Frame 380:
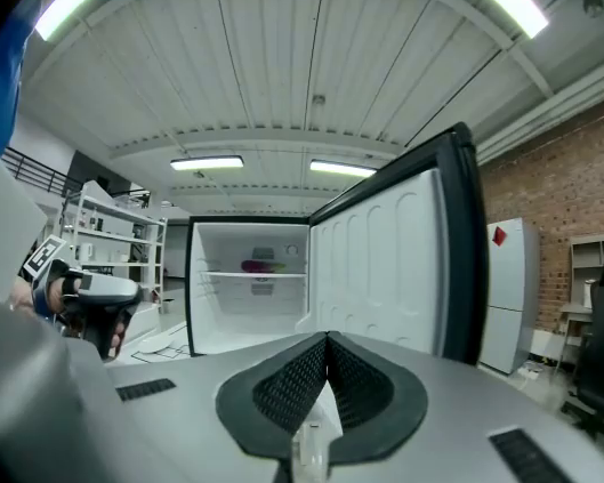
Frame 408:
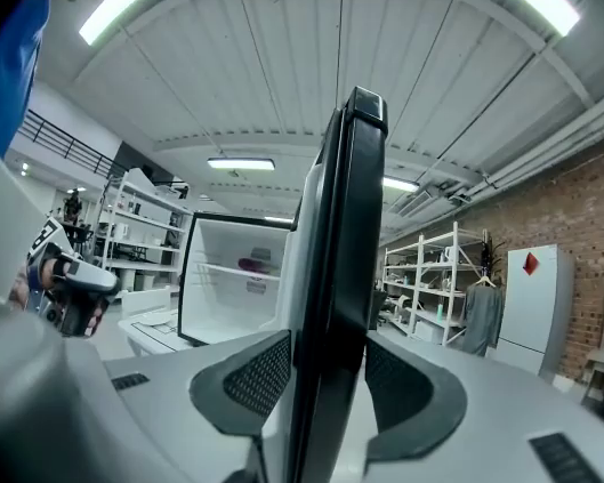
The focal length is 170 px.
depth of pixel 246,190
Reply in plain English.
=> Pixel 246,190 has a depth from the camera of 4535 mm.
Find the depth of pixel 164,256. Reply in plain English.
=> The distance from the camera to pixel 164,256 is 3690 mm.
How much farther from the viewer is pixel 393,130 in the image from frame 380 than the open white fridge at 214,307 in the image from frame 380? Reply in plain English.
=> The distance from the camera to pixel 393,130 in the image from frame 380 minus the distance to the open white fridge at 214,307 in the image from frame 380 comes out to 1368 mm.
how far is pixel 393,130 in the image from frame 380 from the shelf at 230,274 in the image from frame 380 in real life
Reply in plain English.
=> Straight-line distance, the shelf at 230,274 in the image from frame 380 to pixel 393,130 in the image from frame 380: 2634 mm.
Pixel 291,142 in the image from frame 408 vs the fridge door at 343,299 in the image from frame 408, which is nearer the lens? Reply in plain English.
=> Depth-wise, of pixel 291,142 in the image from frame 408 and the fridge door at 343,299 in the image from frame 408, the nearer is the fridge door at 343,299 in the image from frame 408.
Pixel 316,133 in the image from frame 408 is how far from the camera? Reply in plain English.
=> From where the picture was taken, pixel 316,133 in the image from frame 408 is about 2224 mm away.
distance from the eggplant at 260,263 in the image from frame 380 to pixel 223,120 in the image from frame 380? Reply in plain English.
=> A straight line from the eggplant at 260,263 in the image from frame 380 to pixel 223,120 in the image from frame 380 would be 2373 mm long.
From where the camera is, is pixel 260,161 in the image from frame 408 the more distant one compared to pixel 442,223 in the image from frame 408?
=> no
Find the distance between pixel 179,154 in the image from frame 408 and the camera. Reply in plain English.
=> Pixel 179,154 in the image from frame 408 appears at a camera distance of 3100 mm.
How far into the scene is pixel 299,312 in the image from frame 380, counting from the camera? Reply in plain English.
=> From where the picture was taken, pixel 299,312 in the image from frame 380 is about 694 mm away.
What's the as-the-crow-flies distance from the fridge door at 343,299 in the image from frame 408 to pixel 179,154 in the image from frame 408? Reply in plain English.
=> A straight line from the fridge door at 343,299 in the image from frame 408 to pixel 179,154 in the image from frame 408 would be 4346 mm long.
